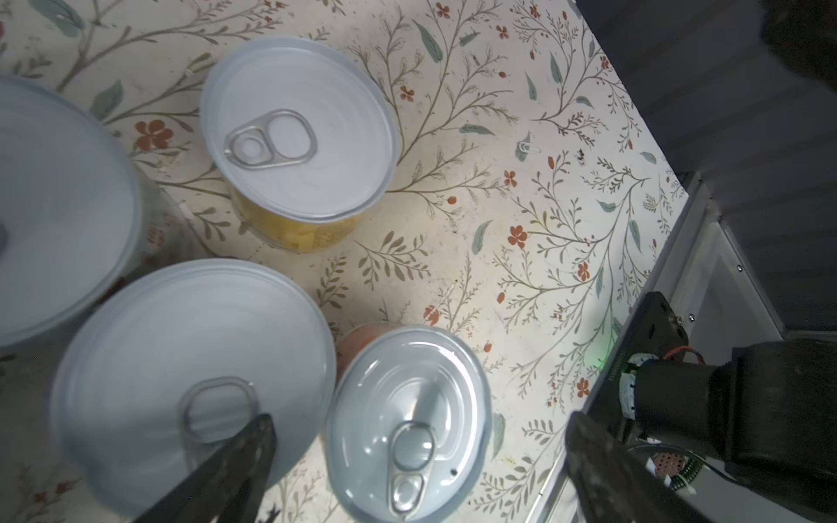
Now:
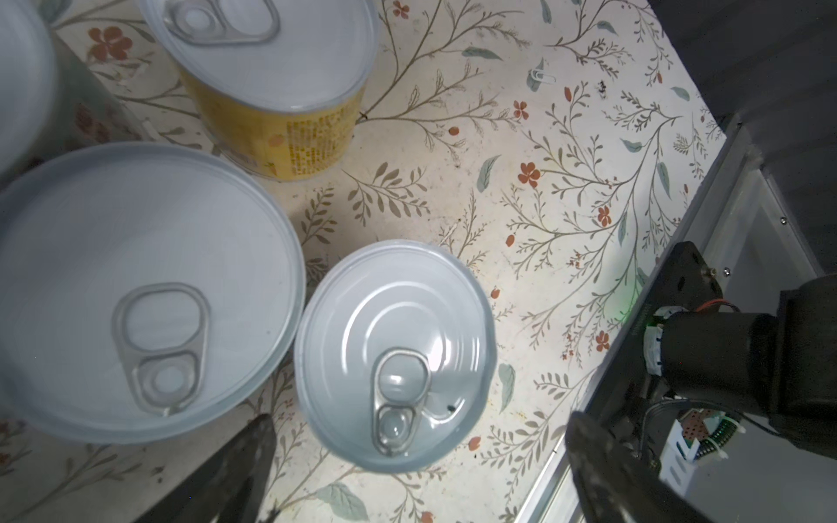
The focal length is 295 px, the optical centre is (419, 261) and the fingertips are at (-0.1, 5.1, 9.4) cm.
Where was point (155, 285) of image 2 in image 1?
[212, 380]
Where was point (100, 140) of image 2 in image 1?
[162, 249]
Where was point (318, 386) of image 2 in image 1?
[342, 460]
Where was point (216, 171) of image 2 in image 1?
[263, 278]
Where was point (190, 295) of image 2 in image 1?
[240, 387]
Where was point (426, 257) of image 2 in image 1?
[432, 337]
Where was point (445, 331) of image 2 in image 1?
[448, 402]
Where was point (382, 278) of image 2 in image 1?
[396, 360]
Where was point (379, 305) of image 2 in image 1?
[393, 384]
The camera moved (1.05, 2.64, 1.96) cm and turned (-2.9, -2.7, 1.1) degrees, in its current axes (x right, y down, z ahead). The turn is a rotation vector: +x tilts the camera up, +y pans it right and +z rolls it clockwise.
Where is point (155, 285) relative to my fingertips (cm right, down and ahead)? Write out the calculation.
Match in image 1: (212, 380)
Lens distortion: small
Without the rotation = (212, 380) rotated by (2.9, 2.7, -1.1) degrees = (238, 363)
Disparity in x = 238 - 155 = 83 px
Pixels from centre = 238 - 419 = -181 px
Depth = (focal length * move right - pixels from centre * move ahead) / disparity = (295 * 1.05 - (-181) * 1.96) / 83 = (309.75 - (-354.76)) / 83 = 664.51 / 83 = 8.0 cm
Right of the camera = (x - centre x) * depth / focal length = (155 - 419) * 8.0 / 295 = -7.2 cm
Down from the camera = (y - centre y) * depth / focal length = (285 - 261) * 8.0 / 295 = 0.7 cm
Offset = (right, down, depth) - fingertips = (-7.2, 0.7, 8.0) - (-0.1, 5.1, 9.4) = (-7.1, -4.4, -1.4) cm
Between the fingers? no
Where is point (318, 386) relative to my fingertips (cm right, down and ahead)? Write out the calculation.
Match in image 1: (342, 460)
Lens distortion: small, but non-square pixels can throw off triangulation
Estimated depth ~ 9.3 cm
Right of the camera ~ -3.2 cm
Down from the camera ~ 3.7 cm
Offset = (right, down, depth) - fingertips = (-3.2, 3.7, 9.3) - (-0.1, 5.1, 9.4) = (-3.1, -1.4, -0.1) cm
Between the fingers? maybe
